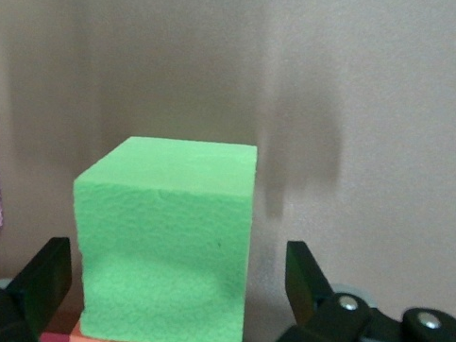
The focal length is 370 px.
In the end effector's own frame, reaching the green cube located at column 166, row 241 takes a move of 0 cm to the left, 3 cm up and 5 cm back.
